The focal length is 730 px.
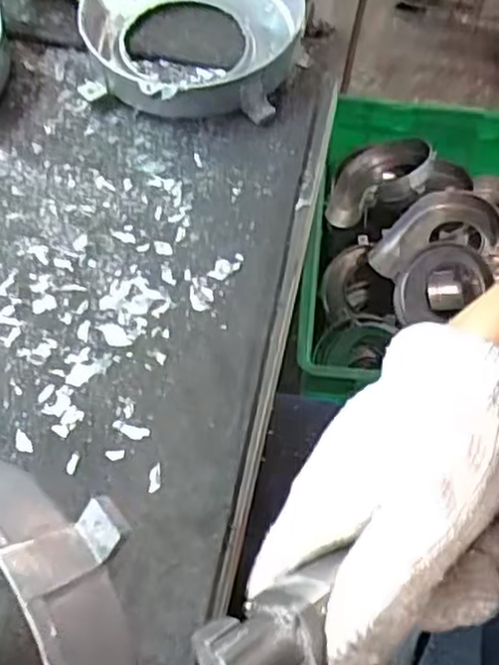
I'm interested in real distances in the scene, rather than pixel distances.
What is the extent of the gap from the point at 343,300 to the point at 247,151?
69.0 centimetres

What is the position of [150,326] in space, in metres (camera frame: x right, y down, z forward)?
(-0.052, -0.002, 0.403)

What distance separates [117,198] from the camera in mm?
453

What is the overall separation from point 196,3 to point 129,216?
0.591 feet

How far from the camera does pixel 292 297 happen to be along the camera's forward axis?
0.42 meters

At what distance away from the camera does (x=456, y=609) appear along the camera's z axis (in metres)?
0.25

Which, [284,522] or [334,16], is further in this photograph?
[334,16]

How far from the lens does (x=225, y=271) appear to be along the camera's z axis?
0.42 m

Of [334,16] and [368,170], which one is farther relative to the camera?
[334,16]

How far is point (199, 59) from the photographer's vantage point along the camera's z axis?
1.685ft

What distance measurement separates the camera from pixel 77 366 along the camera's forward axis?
390 mm

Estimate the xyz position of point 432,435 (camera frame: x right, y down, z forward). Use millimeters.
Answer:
(64, 36, 247)

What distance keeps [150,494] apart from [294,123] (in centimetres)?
26.1

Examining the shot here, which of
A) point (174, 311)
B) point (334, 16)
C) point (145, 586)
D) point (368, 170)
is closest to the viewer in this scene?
point (145, 586)

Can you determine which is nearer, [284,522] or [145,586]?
[284,522]

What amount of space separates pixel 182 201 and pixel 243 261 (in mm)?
57

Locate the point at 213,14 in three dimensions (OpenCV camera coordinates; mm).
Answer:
(-22, -212, 520)

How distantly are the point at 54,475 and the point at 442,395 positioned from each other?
0.647 ft

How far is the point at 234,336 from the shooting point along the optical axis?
39.7 cm

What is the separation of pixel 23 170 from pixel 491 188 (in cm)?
92.0

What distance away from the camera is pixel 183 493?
1.138 ft

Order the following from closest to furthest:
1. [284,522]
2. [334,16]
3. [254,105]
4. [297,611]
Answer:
[297,611] → [284,522] → [254,105] → [334,16]

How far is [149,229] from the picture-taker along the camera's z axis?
1.443 ft
